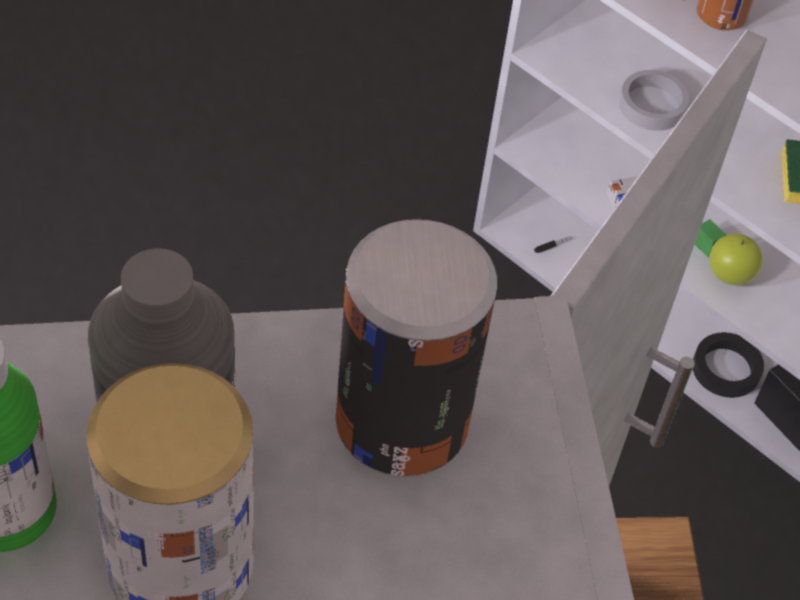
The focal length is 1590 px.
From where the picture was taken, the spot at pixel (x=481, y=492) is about 77 cm away.
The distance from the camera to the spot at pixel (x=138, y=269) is 67 cm.
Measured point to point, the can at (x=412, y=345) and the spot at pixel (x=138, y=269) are 12 cm apart.
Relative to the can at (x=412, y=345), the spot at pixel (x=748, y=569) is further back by 159 cm.
